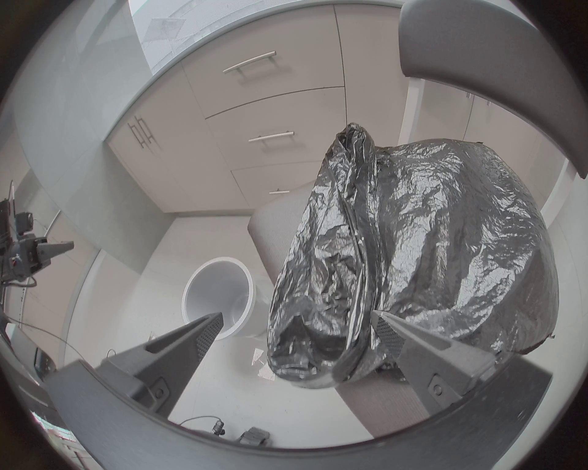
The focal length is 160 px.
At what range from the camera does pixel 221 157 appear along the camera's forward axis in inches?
21.68

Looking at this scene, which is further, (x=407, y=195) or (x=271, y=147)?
(x=271, y=147)

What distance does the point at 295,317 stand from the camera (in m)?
0.103

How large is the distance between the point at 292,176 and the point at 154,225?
42.12 inches

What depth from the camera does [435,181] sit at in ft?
0.401

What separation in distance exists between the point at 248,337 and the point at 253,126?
0.733 meters

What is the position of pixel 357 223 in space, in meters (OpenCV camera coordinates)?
(0.060, -0.011, 0.143)

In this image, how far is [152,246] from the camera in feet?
2.972

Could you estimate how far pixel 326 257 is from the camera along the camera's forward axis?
13.6cm

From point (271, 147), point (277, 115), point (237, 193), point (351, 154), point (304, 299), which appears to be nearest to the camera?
point (304, 299)

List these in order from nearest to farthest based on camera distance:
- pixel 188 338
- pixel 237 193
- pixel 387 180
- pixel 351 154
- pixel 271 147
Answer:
pixel 188 338
pixel 387 180
pixel 351 154
pixel 271 147
pixel 237 193

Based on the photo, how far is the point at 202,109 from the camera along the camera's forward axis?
1.296ft

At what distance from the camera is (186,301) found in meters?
0.386

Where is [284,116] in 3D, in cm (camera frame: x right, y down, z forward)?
(-2.6, -34.7, 39.8)

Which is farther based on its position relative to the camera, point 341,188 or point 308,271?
point 341,188

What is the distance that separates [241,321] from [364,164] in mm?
390

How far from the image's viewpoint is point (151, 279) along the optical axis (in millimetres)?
771

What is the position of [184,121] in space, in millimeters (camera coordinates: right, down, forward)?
(-398, -413, 431)

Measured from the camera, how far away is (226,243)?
2.691 ft

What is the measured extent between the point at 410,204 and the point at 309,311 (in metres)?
0.129

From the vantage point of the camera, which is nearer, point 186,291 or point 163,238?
point 186,291

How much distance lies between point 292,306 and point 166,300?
3.034ft

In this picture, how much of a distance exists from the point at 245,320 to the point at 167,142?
0.751 metres
